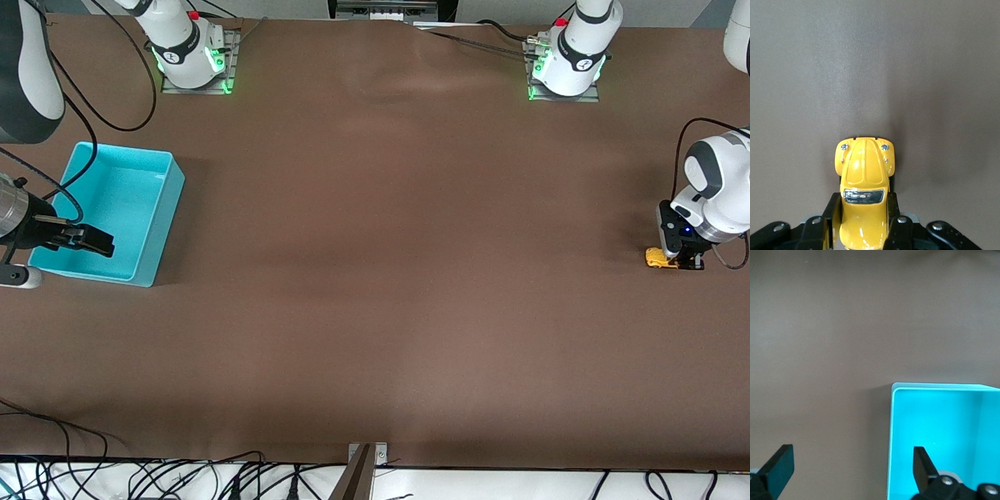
Q1. Please report the distance between the lens and the bin at 952,388.
A1. 40.1 cm

Q2. whether point 767,379 is farther from the viewer than point 922,491
Write 1 for yes and 0 for no.
A2. 1

Q3. Distance of point 847,349 from the lens?
A3. 47.6 cm

Q4. Checking: how far is point 767,379 from point 870,416?
A4. 26.4 cm

